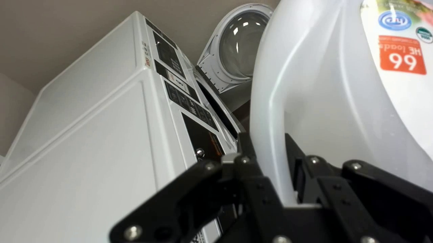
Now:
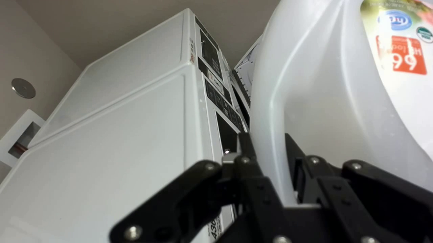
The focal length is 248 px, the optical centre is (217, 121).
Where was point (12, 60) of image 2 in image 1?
out of view
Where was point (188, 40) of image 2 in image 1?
[140, 44]
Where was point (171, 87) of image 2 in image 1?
[130, 96]
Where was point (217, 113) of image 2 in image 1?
[183, 114]
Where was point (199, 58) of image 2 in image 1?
[155, 60]
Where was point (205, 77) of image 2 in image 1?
[165, 79]
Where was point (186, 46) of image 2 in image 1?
[140, 51]
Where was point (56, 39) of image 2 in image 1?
[1, 68]
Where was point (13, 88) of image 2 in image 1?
out of view
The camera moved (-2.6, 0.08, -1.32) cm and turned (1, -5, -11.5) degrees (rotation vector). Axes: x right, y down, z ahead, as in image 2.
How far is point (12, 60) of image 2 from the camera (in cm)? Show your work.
Same point in image 1: out of view, so can't triangulate
Depth by eye ≈ 113.5 cm
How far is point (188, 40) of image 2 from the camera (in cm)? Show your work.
Same point in image 1: (140, 44)
Lens distortion: small
Corrected for the turn = (140, 44) rotated by (-1, 5, 11.5) degrees = (179, 39)
Shift in x = 179 - 188 = -9 px, too small to triangulate
Depth by eye ≈ 87.7 cm
